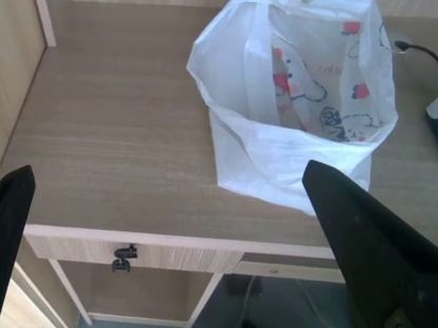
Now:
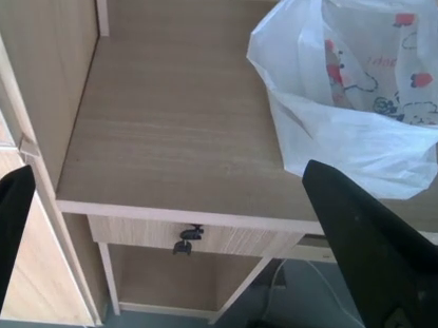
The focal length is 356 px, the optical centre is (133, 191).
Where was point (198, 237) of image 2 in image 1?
[134, 255]
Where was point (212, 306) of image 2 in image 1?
[183, 316]
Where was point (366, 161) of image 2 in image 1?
[294, 179]
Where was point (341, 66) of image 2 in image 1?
[289, 76]
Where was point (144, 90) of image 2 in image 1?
[85, 102]
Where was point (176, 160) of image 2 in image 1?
[110, 177]
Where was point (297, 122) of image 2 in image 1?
[232, 137]
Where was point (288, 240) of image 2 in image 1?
[230, 258]
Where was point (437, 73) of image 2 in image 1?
[374, 84]
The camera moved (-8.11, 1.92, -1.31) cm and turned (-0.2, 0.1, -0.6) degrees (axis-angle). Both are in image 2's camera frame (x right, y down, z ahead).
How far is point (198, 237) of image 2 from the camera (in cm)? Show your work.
Match in image 1: (134, 255)
Lens distortion: small
With the camera's turn undone = (134, 255) rotated by (0.2, -0.1, 0.6) degrees = (133, 254)
Shift in x = 133 - 198 = -65 px
Pixels from centre = 133 - 133 = 0 px
Depth = (focal length * move right - pixels from centre * move ahead) / shift = (356 * (-8.11) - 0 * (-1.31)) / (-65) = (-2887.16 - 0) / (-65) = -2887.16 / (-65) = 44.4 cm
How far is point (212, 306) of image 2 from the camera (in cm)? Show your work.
Match in image 1: (183, 316)
Lens distortion: small
With the camera's turn undone = (183, 316) rotated by (0.2, -0.1, 0.6) degrees = (181, 315)
Shift in x = 181 - 212 = -31 px
Pixels from centre = 181 - 133 = 48 px
Depth = (focal length * move right - pixels from centre * move ahead) / shift = (356 * (-8.11) - 48 * (-1.31)) / (-31) = (-2887.16 - (-62.88)) / (-31) = -2824.28 / (-31) = 91.1 cm
